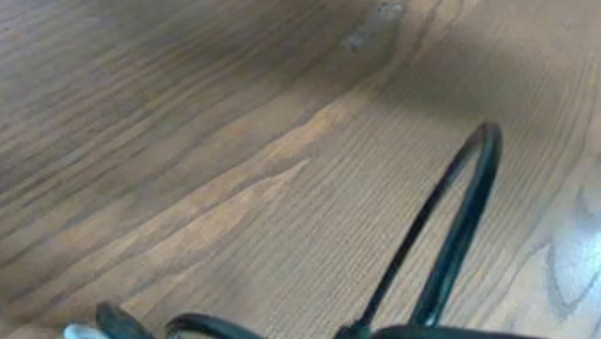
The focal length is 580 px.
Input: what is distance of the spot at pixel (280,265) to the camera
A: 685 mm
B: 486 mm
C: 345 mm
Output: C
Input: Identify the one closer to the camera: the spot at pixel (158,192) or the spot at pixel (252,102).
A: the spot at pixel (252,102)
B: the spot at pixel (158,192)
Output: B
Input: Order the spot at pixel (396,0) and the spot at pixel (259,311) by distance to the camera: which is closest?
A: the spot at pixel (396,0)
B: the spot at pixel (259,311)
Output: B
Input: What distance separates the spot at pixel (114,73) from the camera?
A: 359 mm
B: 217 mm
C: 79 mm
D: 131 mm
Output: A
Input: what depth is the spot at pixel (130,7) at
A: 384 mm
B: 223 mm
Output: A
Input: What is the direct line distance between the spot at pixel (158,192) and the spot at pixel (280,265)?
A: 39 mm
B: 167 mm
C: 19 mm
D: 81 mm
Output: D
